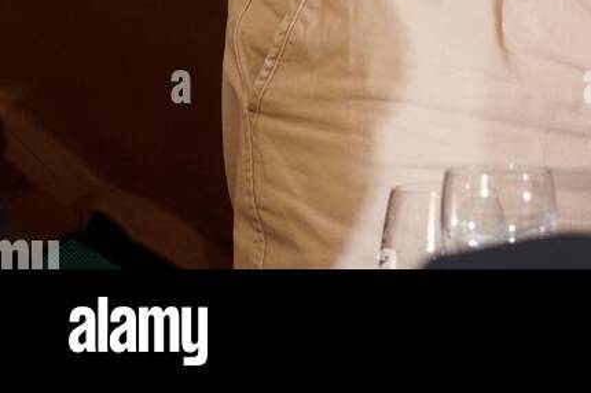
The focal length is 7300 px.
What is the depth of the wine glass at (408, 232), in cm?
439.3
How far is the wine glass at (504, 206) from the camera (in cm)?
439.2
